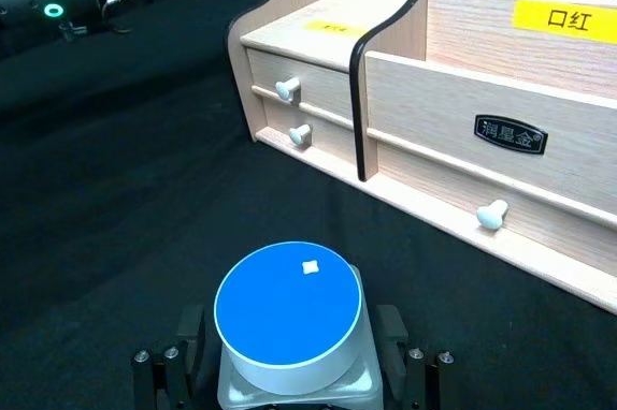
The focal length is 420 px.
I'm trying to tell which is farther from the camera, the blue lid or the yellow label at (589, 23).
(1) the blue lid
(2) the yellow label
2
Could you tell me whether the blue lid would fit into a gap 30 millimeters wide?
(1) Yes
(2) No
2
